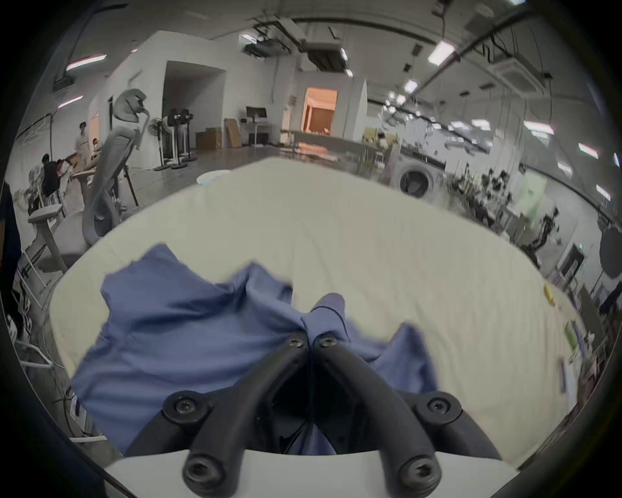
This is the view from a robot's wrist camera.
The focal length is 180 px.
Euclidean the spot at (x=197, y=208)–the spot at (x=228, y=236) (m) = 0.154
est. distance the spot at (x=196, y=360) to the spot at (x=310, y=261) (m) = 0.230
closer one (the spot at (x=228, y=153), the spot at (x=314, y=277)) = spot at (x=314, y=277)
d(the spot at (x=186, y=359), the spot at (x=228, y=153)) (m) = 4.898
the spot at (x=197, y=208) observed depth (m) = 0.384
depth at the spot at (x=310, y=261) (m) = 0.314
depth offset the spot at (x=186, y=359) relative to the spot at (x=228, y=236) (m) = -0.206
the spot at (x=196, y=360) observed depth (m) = 0.121
